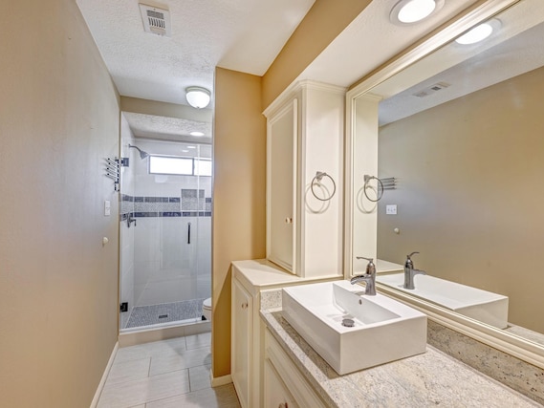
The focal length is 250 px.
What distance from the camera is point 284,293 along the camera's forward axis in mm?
1284

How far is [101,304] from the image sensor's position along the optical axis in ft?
6.81

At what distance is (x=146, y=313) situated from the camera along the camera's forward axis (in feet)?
11.0

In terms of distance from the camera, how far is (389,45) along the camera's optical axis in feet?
3.97

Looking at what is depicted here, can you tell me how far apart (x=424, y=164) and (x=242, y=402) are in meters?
1.92

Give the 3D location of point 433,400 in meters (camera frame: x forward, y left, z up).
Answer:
(0.72, -0.48, -0.58)

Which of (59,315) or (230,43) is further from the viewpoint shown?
(230,43)

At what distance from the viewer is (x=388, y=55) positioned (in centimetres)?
130

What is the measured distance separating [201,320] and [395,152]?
2.69 m

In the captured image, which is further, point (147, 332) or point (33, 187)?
point (147, 332)

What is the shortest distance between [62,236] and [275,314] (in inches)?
45.8

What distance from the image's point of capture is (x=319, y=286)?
4.69ft

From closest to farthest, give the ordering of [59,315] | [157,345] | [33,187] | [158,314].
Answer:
[33,187] < [59,315] < [157,345] < [158,314]

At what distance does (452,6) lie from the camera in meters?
0.94

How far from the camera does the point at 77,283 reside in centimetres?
155

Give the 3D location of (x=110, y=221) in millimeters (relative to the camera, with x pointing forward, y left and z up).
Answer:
(2321, 1437, -155)

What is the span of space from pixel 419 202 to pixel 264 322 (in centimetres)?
104

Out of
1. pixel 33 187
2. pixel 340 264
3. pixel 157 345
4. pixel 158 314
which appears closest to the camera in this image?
pixel 33 187

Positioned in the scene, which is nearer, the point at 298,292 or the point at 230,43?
the point at 298,292

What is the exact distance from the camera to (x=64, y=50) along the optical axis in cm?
134

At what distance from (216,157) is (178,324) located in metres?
1.96

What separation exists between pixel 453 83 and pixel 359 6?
1.73 feet

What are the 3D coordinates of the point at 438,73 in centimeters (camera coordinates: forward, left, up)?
(113, -77, 60)
